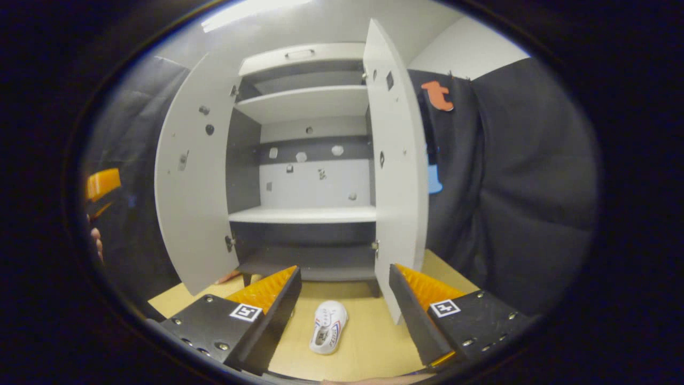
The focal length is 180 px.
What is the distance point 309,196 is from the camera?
2.455ft

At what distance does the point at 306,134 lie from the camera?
71.9 centimetres

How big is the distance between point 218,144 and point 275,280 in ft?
1.688

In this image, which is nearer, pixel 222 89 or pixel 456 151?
pixel 222 89

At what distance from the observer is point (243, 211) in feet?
1.906

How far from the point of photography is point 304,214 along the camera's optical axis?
53.3cm

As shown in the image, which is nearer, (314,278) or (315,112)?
(314,278)

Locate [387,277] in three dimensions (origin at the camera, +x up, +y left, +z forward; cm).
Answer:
(-20.8, -10.1, 33.9)

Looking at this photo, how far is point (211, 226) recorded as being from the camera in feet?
1.241

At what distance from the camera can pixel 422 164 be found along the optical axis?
20.1cm

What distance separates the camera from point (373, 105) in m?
0.411

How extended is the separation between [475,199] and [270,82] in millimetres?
1335

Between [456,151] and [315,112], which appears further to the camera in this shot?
[456,151]

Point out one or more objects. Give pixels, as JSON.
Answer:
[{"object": "open shoe cabinet", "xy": [304, 214]}]

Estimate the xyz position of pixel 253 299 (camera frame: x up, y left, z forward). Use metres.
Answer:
(-0.077, 0.059, 0.081)

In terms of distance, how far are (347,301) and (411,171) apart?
51.4 cm

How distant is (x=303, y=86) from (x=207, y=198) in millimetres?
666

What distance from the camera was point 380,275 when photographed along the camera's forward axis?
400mm
